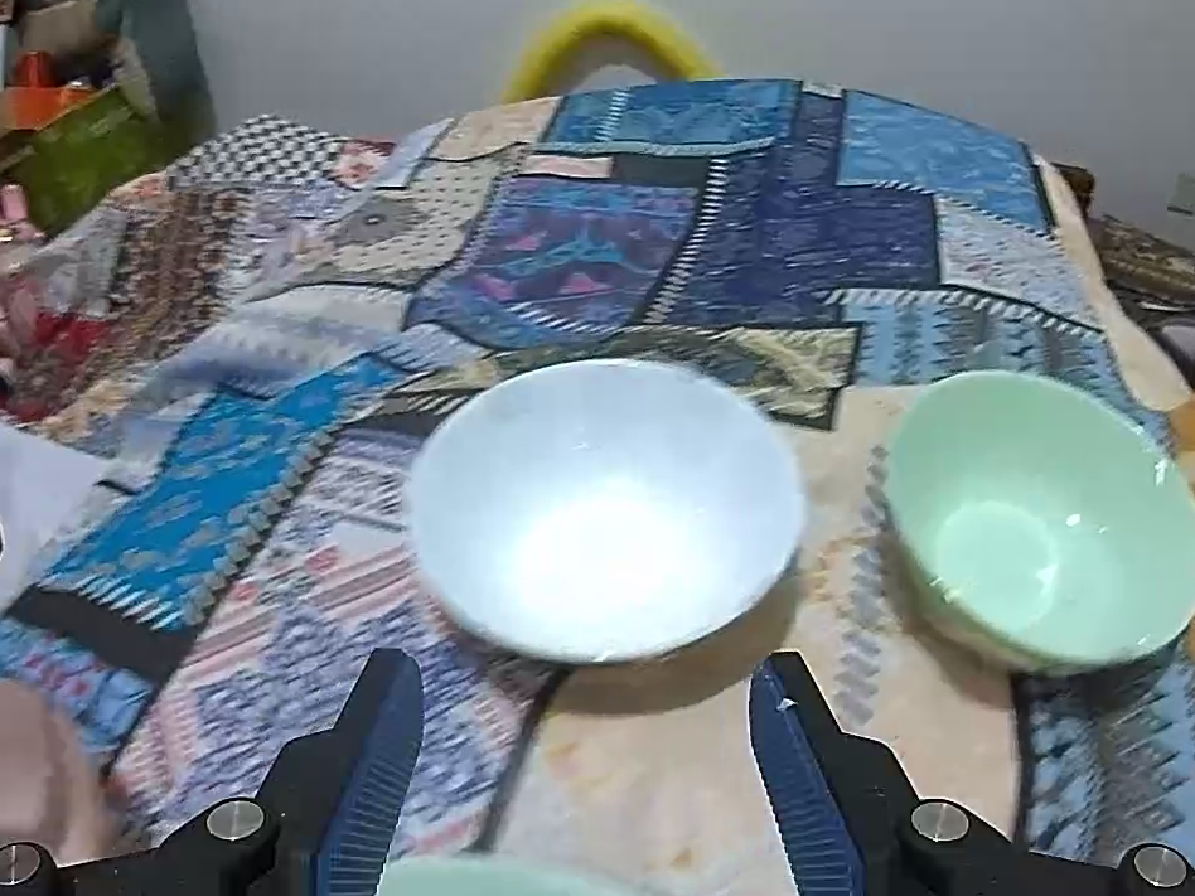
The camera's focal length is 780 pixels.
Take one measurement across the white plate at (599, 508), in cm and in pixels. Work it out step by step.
Actual span ≈ 14.1 cm
Opposite edges: (415, 548), (798, 472)
Apparent span = √((798 - 415)² + (548 - 472)²) = 390 px
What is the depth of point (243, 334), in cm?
57.5
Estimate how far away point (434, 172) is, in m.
0.754
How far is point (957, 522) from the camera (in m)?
0.309
